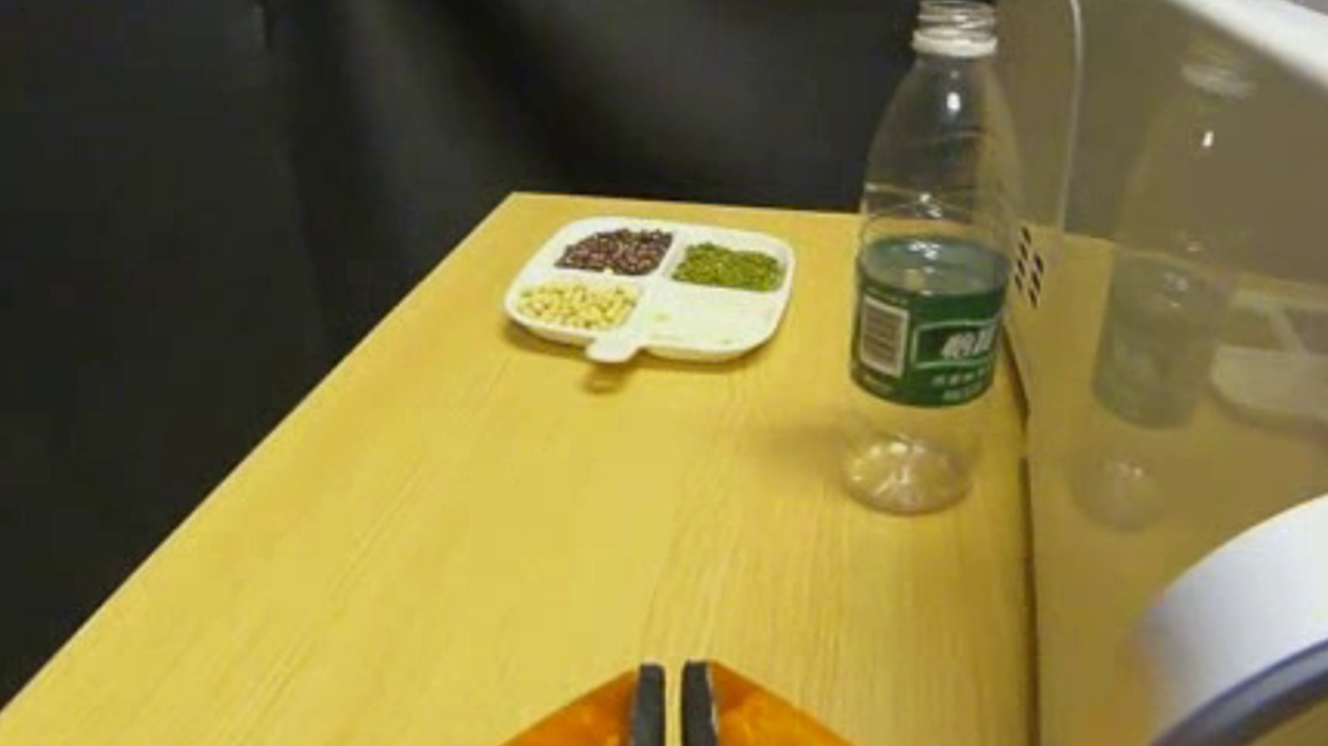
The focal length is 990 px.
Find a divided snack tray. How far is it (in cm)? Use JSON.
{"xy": [710, 323], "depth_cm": 51.7}
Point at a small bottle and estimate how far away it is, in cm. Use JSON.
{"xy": [930, 246], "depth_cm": 34.7}
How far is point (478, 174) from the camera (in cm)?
80.1
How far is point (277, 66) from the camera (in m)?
0.748
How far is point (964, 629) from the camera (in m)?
0.317
